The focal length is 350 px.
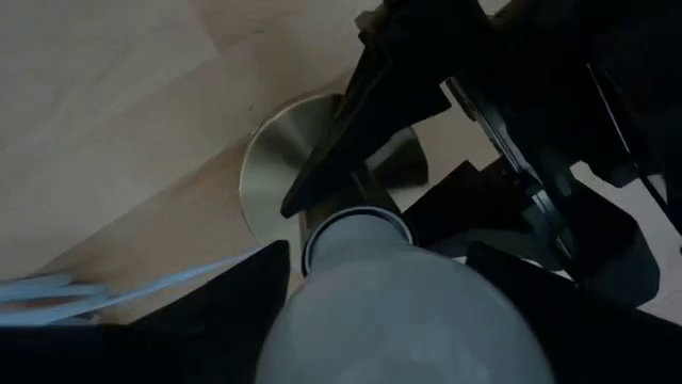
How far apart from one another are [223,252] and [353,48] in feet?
0.461

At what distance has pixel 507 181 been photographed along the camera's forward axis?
14.4cm

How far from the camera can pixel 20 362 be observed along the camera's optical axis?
0.118 ft

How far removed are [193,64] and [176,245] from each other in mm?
98

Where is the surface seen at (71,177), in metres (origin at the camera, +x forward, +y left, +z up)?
(0.171, 0.136, 0.008)

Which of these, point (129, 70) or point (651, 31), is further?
point (129, 70)

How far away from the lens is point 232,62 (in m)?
0.183

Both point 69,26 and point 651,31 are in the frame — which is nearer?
point 651,31

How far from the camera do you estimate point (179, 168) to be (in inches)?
7.30

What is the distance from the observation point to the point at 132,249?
0.611 feet

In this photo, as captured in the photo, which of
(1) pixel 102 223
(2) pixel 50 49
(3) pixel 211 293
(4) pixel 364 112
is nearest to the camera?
(3) pixel 211 293

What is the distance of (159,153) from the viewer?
18.1 cm

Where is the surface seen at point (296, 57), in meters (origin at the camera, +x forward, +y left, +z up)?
(0.193, 0.027, 0.076)

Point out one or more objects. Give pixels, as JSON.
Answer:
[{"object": "disc", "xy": [279, 160]}]

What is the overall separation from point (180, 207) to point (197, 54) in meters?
0.081

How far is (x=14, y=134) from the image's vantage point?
0.527 feet

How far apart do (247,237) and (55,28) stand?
13.4 centimetres

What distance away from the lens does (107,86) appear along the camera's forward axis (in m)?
0.168
